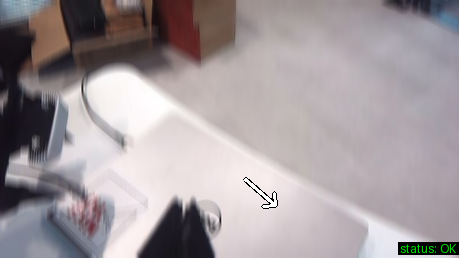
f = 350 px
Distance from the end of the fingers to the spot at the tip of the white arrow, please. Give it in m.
0.371
